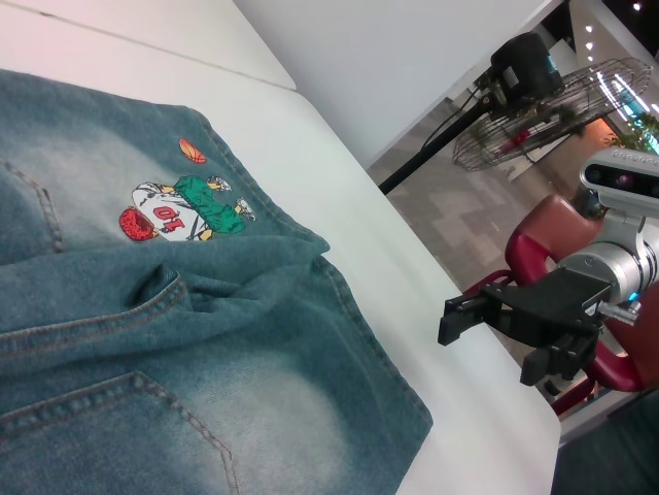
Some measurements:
Operator: I want to know how far pixel (279, 151) is from the camera. (in metres)
Robot: 0.679
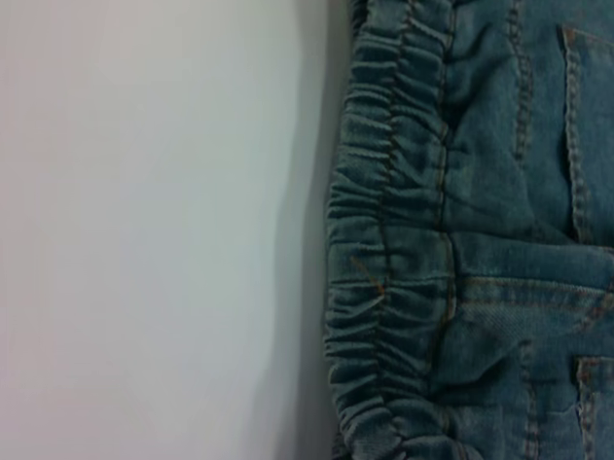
Operator: I want to know how far pixel (522, 39) is from the camera. (in metres)
Robot: 0.271
